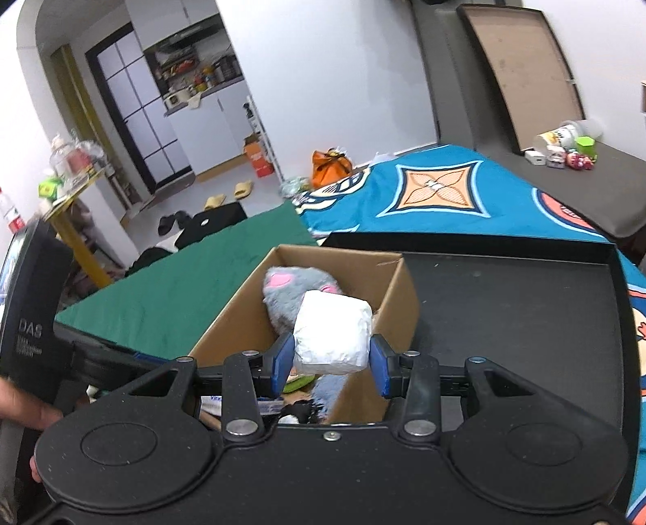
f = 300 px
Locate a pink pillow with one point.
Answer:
Not in view.
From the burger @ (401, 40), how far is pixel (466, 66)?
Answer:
Not in this picture.
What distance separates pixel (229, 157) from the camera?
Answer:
260cm.
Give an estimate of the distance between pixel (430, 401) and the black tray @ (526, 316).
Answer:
29cm.
